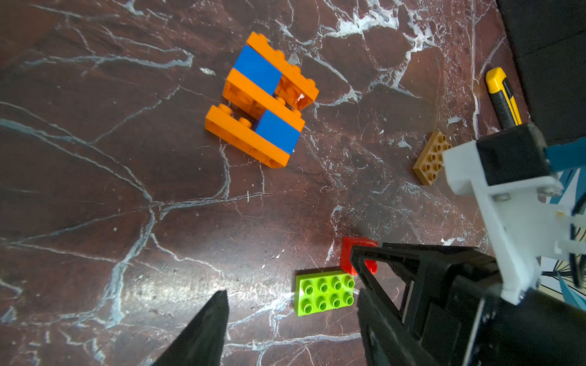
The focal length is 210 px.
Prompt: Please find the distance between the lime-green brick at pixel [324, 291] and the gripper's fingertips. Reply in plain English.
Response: From the end effector fingertips to the lime-green brick at pixel [324, 291] it is 0.116 m.

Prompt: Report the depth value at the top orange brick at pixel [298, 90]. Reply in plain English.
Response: The image puts the top orange brick at pixel [298, 90] at a depth of 0.165 m.

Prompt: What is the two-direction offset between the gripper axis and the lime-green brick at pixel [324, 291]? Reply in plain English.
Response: To center the lime-green brick at pixel [324, 291] on the tool axis, the gripper moves 0.032 m right and 0.088 m down.

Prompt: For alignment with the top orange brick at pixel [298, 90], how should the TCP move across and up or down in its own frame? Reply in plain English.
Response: The sideways and vertical offset from the gripper's axis to the top orange brick at pixel [298, 90] is 0.005 m right and 0.075 m up.

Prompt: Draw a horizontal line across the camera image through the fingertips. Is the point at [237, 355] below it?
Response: Yes.

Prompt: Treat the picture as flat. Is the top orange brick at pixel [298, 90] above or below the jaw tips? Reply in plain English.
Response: In the picture, the top orange brick at pixel [298, 90] is above the jaw tips.

